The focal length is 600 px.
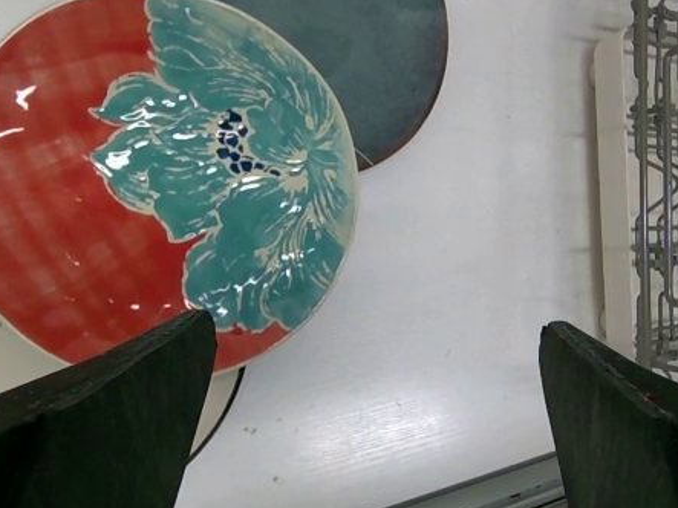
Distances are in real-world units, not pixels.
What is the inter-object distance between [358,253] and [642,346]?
0.262m

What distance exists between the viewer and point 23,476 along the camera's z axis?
80 mm

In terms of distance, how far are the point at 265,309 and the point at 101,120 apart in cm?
14.0

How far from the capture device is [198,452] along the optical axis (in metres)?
0.365

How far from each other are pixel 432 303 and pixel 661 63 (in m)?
0.299

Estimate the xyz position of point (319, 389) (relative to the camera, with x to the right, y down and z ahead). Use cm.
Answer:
(-1.3, 9.6, 42.7)

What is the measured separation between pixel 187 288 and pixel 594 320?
0.371 m

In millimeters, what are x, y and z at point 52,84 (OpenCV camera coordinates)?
(-146, -87, 323)

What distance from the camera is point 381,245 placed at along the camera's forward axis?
0.445 m

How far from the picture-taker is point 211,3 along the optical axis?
1.086 feet

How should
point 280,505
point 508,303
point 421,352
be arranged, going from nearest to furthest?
point 280,505 → point 421,352 → point 508,303

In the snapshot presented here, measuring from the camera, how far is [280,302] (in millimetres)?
377

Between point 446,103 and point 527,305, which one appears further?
point 527,305

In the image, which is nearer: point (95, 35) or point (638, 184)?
point (95, 35)

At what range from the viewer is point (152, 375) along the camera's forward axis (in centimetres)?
11.8

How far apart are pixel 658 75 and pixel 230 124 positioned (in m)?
0.374

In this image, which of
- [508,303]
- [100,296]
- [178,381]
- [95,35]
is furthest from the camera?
[508,303]

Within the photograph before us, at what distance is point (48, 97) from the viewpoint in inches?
12.76

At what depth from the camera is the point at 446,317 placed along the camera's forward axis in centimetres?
47.0

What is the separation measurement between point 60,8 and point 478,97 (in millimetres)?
301

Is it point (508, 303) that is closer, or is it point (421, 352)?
point (421, 352)

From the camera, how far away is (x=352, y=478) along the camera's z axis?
0.440m

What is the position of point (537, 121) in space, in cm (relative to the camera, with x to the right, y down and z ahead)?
(17.2, -11.4, 50.5)
